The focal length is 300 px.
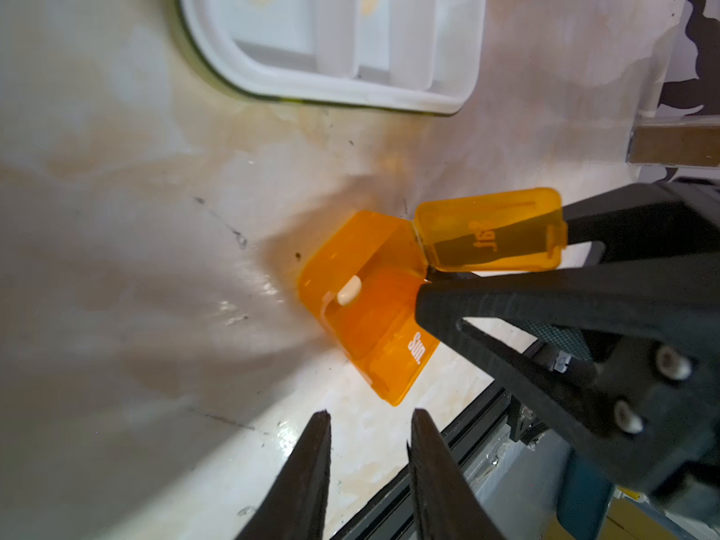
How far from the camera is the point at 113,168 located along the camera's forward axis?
63 millimetres

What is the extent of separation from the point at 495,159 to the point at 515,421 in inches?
8.61

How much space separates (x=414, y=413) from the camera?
95 mm

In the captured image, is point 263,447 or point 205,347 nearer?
point 205,347

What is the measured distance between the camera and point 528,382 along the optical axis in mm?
95

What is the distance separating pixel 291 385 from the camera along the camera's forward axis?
109 millimetres

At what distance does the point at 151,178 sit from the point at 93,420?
0.180 feet

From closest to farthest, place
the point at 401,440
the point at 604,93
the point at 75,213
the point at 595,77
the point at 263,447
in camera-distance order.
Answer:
the point at 75,213 < the point at 263,447 < the point at 401,440 < the point at 595,77 < the point at 604,93

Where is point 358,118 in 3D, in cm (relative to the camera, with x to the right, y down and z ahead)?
(0.0, -4.6, 9.7)

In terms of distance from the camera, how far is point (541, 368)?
99mm

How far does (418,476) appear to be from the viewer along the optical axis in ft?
0.28

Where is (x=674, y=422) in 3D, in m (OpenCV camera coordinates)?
(0.078, 0.035, 0.074)

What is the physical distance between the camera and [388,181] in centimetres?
11.3

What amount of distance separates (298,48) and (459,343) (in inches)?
3.72

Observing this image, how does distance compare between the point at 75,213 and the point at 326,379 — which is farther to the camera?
the point at 326,379

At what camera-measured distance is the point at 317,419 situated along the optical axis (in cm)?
9.1

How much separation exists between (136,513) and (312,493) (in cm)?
5.3
